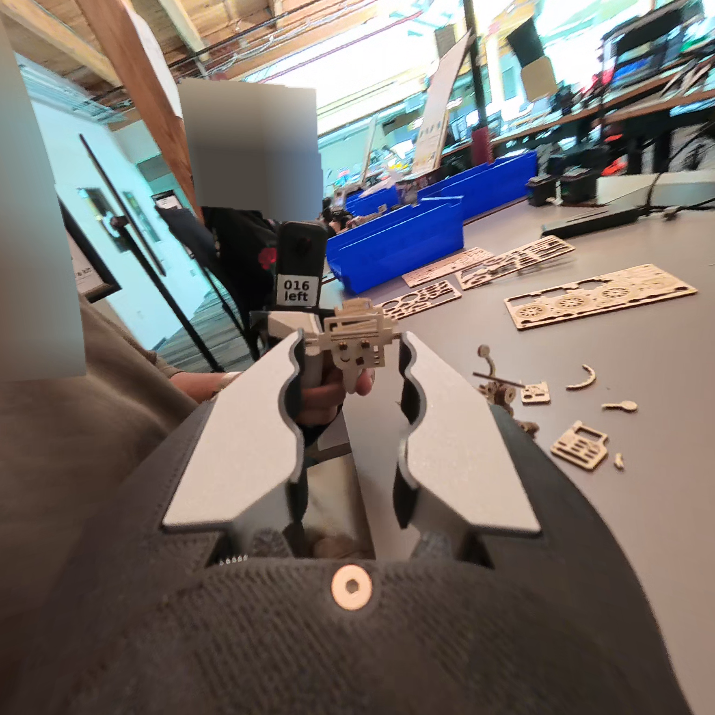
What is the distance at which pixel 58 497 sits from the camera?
0.434 ft

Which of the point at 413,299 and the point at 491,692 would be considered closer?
the point at 491,692

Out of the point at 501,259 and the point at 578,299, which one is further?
the point at 501,259

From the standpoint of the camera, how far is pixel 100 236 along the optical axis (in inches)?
154.76

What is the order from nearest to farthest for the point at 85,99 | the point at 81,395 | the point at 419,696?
the point at 419,696 < the point at 81,395 < the point at 85,99

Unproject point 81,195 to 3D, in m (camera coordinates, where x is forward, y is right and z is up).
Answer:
(3.881, -3.283, 1.920)

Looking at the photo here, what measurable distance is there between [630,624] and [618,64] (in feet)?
12.361

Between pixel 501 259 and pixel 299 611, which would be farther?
pixel 501 259

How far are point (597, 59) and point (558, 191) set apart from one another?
5.622 ft

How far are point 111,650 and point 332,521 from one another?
0.784 feet

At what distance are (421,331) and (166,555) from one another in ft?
1.439

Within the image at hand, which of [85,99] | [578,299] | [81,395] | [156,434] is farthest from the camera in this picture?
[85,99]

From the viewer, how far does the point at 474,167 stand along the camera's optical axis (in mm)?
1084

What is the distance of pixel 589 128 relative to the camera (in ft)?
6.664

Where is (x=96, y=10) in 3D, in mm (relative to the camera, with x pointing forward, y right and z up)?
(1428, -1137, 1505)

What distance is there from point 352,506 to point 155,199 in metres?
1.774

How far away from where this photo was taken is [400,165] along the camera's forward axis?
4.688m

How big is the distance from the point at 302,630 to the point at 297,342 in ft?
0.292

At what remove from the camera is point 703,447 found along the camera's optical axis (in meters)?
0.208

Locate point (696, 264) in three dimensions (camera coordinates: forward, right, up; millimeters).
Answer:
(374, 381, 104)

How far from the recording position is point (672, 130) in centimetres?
168.2

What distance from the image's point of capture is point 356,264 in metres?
0.684

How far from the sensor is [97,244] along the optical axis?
3.847m
